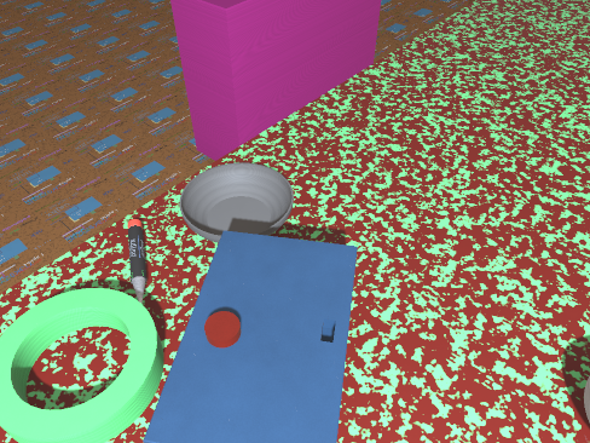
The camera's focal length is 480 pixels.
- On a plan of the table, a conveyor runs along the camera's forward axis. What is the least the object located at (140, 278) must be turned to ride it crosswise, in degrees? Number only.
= 74
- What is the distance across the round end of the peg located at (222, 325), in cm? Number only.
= 2.0
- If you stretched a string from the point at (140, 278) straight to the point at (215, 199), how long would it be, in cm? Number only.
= 11.1
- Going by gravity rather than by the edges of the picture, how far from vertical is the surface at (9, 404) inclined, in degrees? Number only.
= 90
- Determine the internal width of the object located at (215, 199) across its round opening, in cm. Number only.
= 9.5
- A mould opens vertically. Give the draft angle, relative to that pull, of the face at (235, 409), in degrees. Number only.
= 90
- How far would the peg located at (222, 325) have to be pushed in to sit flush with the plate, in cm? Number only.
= 0.7
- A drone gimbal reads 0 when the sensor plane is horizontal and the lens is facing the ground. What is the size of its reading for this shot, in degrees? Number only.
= 46
